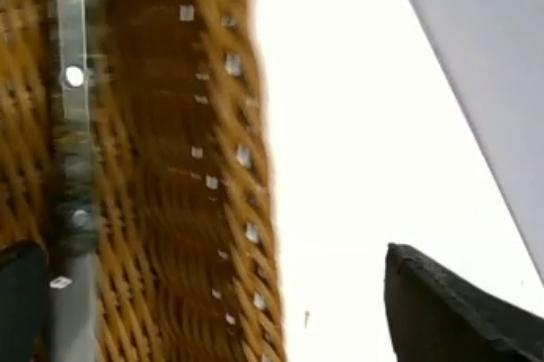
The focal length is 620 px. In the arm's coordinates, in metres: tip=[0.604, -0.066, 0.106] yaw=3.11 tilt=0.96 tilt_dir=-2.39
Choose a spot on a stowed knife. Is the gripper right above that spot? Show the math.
Stowed knife: pixel (68, 197)
Where the gripper would land: (50, 193)
Error right in the picture ≈ 0.005 m
Error up in the picture ≈ -0.002 m
Picture right, in the arm's axes = (cos(yaw), sin(yaw)) = (cos(3.11), sin(3.11)) = (-1.000, 0.032)
Picture up, in the arm's axes = (-sin(yaw), cos(yaw)) = (-0.032, -1.000)
Move = error right · picture right + error up · picture up = 0.005 · (-1.000, 0.032) + (-0.002) · (-0.032, -1.000) = (-0.005, 0.002) m
Goal = tip + move = (0.604, -0.066) + (-0.005, 0.002) = (0.599, -0.064) m
Distance to move = √((-0.005)² + 0.002²) = 0.005 m
Lined up (within 0.02 m)? 0.005 < 0.02, so yes
